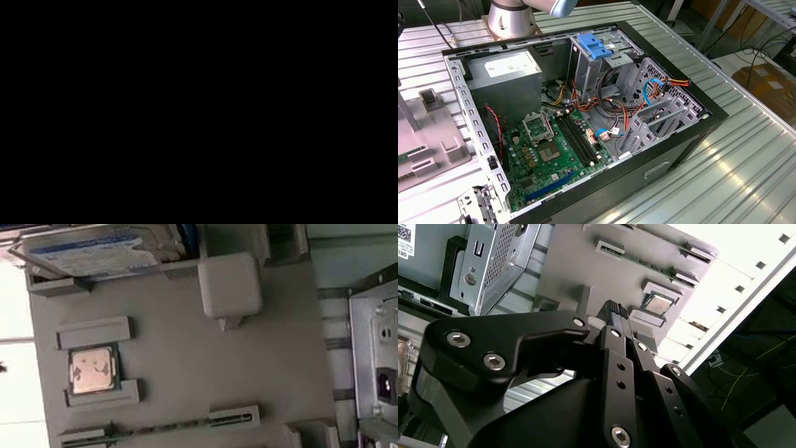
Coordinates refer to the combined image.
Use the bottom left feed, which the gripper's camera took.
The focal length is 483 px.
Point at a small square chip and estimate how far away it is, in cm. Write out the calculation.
Pixel: (95, 368)
Endpoints: (70, 374), (116, 367)
Size in pixels = sqrt((116 - 70)**2 + (374 - 367)**2) = 47 px
Actual size ~ 3.4 cm
Depth = focal length * actual size / size in pixels = 483 * 3.4 / 47 = 34.9 cm
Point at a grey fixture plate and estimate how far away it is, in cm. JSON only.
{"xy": [174, 414], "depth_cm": 36.3}
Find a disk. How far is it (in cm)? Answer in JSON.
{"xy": [83, 239], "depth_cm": 24.4}
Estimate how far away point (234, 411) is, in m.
0.341
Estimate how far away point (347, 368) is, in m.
0.375
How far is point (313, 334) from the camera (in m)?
0.370
